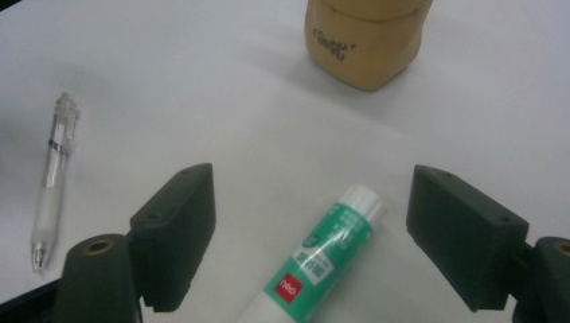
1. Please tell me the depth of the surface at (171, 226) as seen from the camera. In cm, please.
roughly 6.7 cm
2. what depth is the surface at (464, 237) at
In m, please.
roughly 0.073 m
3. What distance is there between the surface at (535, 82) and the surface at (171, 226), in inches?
roughly 10.1 in
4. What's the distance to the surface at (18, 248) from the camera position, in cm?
roughly 17.9 cm
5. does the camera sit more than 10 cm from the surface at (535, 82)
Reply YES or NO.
YES
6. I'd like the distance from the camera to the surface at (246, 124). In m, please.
roughly 0.213 m
